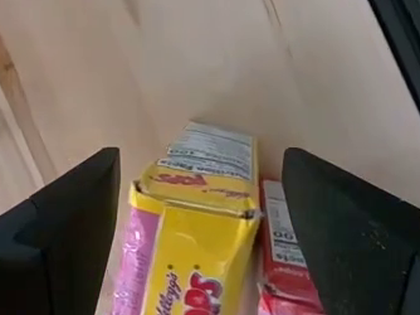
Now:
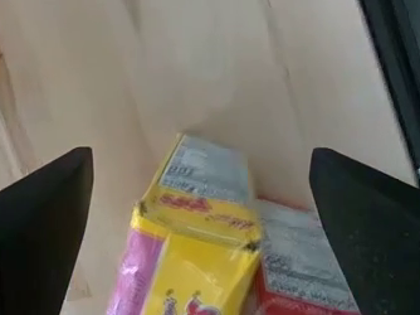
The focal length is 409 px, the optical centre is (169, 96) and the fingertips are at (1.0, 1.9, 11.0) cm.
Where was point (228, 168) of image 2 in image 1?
[231, 148]
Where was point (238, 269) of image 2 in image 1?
[235, 239]
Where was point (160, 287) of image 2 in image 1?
[160, 264]
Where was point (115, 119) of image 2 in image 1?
[124, 113]
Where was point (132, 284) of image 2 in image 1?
[134, 262]
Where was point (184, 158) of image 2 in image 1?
[187, 142]
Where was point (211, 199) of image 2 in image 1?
[208, 175]
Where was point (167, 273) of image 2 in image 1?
[165, 248]
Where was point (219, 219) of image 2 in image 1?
[214, 193]
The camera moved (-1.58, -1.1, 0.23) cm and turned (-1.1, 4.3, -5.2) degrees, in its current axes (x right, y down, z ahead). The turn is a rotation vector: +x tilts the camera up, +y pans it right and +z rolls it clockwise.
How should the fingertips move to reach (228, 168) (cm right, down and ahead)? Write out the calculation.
Match in image 1: (231, 148)
Lens distortion: small
Without the rotation = (231, 148) rotated by (1.1, -4.3, 5.2) degrees = (195, 144)
Disparity in x = 195 − 228 = -33 px
Pixels from centre = 195 − 169 = 26 px
Depth = (focal length × move right − pixels from centre × move ahead) ÷ disparity = (409 × (-1.58) − 26 × 0.23) ÷ (-33) = (-646.22 − 5.98) ÷ (-33) = -652.2 ÷ (-33) = 19.8 cm
Right of the camera = (x − centre x) × depth ÷ focal length = (228 − 169) × 19.8 ÷ 409 = 2.9 cm
Down from the camera = (y − centre y) × depth ÷ focal length = (168 − 96) × 19.8 ÷ 409 = 3.5 cm
Offset = (right, down, depth) − fingertips = (2.9, 3.5, 19.8) − (1.0, 1.9, 11.0) = (1.9, 1.6, 8.8) cm
Would closing now pinch that exact spot? no
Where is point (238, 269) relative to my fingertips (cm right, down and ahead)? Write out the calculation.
Match in image 1: (235, 239)
Lens distortion: small
Without the rotation = (235, 239) rotated by (1.1, -4.3, 5.2) degrees = (191, 233)
Disparity in x = 191 − 238 = -47 px
Pixels from centre = 191 − 169 = 22 px
Depth = (focal length × move right − pixels from centre × move ahead) ÷ disparity = (409 × (-1.58) − 22 × 0.23) ÷ (-47) = (-646.22 − 5.06) ÷ (-47) = -651.28 ÷ (-47) = 13.9 cm
Right of the camera = (x − centre x) × depth ÷ focal length = (238 − 169) × 13.9 ÷ 409 = 2.3 cm
Down from the camera = (y − centre y) × depth ÷ focal length = (269 − 96) × 13.9 ÷ 409 = 5.9 cm
Offset = (right, down, depth) − fingertips = (2.3, 5.9, 13.9) − (1.0, 1.9, 11.0) = (1.3, 4.0, 2.9) cm
Would closing now pinch that exact spot? no
